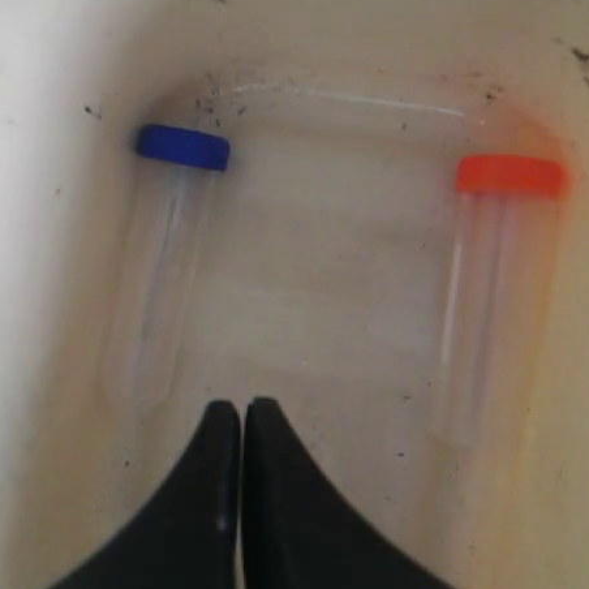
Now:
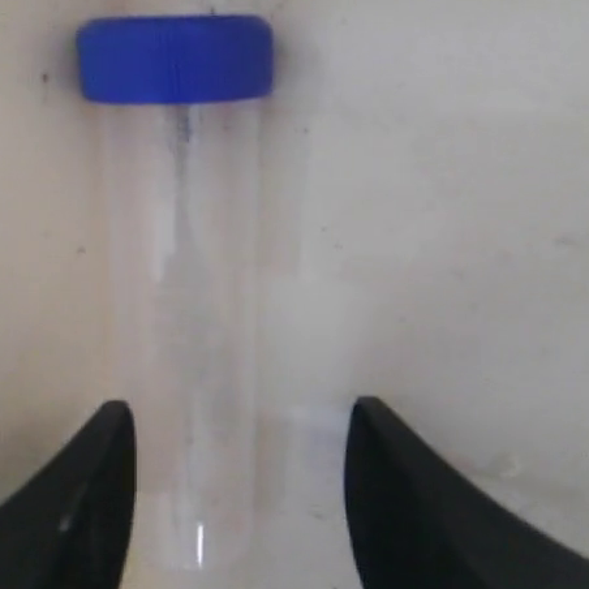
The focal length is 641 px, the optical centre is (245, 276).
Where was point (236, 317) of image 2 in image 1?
[192, 280]
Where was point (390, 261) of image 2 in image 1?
[273, 260]
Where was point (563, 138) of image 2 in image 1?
[352, 214]
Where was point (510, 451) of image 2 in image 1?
[317, 359]
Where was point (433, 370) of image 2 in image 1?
[286, 316]
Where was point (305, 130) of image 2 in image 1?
[242, 193]
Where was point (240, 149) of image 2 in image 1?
[210, 195]
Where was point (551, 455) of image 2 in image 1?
[336, 361]
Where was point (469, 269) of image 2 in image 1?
[308, 267]
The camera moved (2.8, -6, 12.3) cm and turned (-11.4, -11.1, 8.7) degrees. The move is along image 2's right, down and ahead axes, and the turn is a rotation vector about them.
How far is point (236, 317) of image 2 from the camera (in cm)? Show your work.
Match in image 1: (192, 280)
Lens distortion: small
With the camera's turn undone = (192, 280) rotated by (11.4, 11.1, -8.7) degrees = (308, 149)
Shift in y = 149 − 317 = -168 px
Pixels from centre = 149 − 276 = -127 px
Depth = (focal length × move down − pixels from centre × move ahead) / shift = (641 × (-6) − (-127) × 12.3) / (-168) = (-3846 − (-1562.1)) / (-168) = -2283.9 / (-168) = 13.6 cm
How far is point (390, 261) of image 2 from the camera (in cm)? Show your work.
Match in image 1: (273, 260)
Lens distortion: small
With the camera's turn undone = (273, 260) rotated by (11.4, 11.1, -8.7) degrees = (389, 114)
Shift in y = 114 − 261 = -147 px
Pixels from centre = 114 − 276 = -162 px
Depth = (focal length × move down − pixels from centre × move ahead) / shift = (641 × (-6) − (-162) × 12.3) / (-147) = (-3846 − (-1992.6)) / (-147) = -1853.4 / (-147) = 12.6 cm
